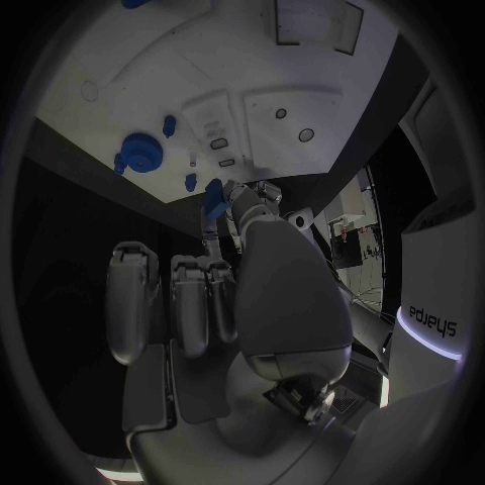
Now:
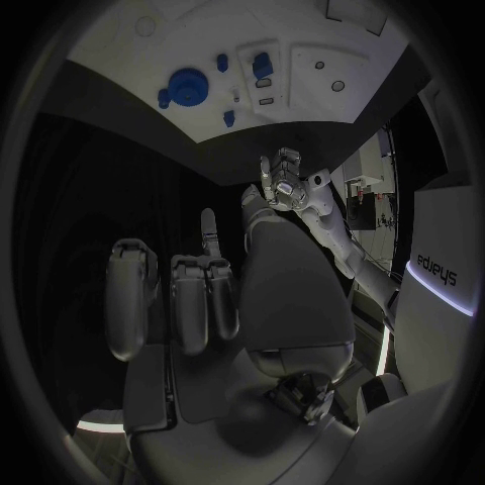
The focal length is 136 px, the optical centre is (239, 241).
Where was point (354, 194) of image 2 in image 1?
[337, 233]
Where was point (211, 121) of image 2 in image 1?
[174, 184]
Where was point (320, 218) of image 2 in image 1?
hidden
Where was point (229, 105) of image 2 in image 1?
[187, 169]
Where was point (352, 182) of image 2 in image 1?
[334, 222]
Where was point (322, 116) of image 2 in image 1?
[293, 171]
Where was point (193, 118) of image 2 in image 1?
[155, 182]
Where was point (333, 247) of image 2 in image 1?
hidden
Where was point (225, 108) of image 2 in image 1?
[185, 172]
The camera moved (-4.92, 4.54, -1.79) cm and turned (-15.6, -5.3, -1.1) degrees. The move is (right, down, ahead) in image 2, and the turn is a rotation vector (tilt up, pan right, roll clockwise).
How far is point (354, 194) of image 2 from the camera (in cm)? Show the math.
Match in image 1: (337, 233)
Lens distortion: too large to triangulate
Depth by eye ~ 135.8 cm
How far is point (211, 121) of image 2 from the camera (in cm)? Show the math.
Match in image 1: (174, 184)
Lens distortion: too large to triangulate
Depth by eye ~ 24.5 cm
